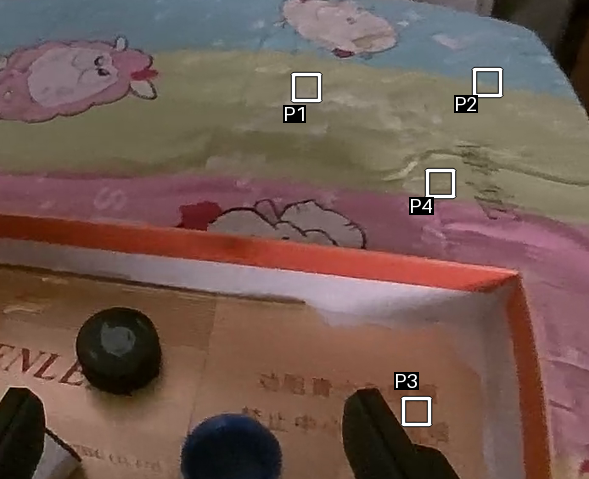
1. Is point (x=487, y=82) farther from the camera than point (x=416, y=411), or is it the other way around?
point (x=487, y=82)
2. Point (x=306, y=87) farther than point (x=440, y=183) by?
about 0.045 metres
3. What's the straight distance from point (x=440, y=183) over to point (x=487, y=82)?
about 0.129 metres
